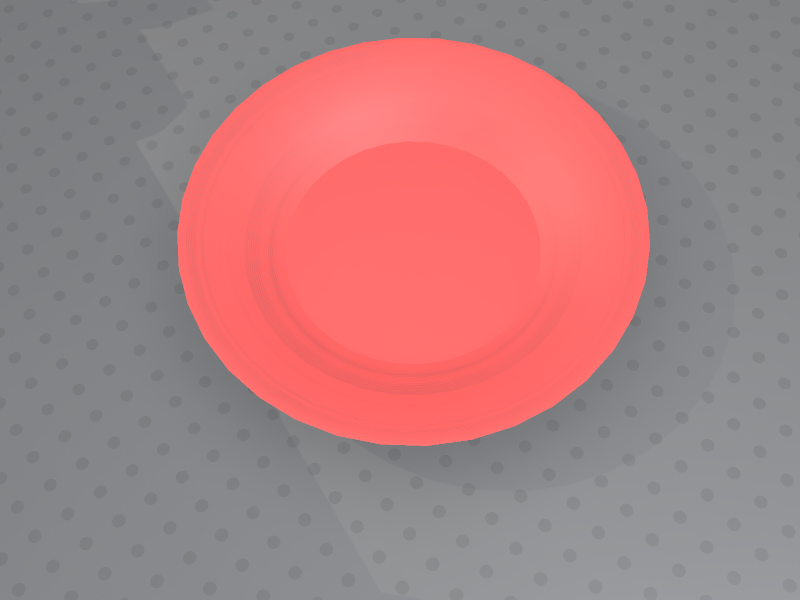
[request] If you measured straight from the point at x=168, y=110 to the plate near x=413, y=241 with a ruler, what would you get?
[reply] 0.126 m
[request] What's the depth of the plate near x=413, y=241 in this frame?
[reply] 0.414 m
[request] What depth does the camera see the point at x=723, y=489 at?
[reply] 0.370 m
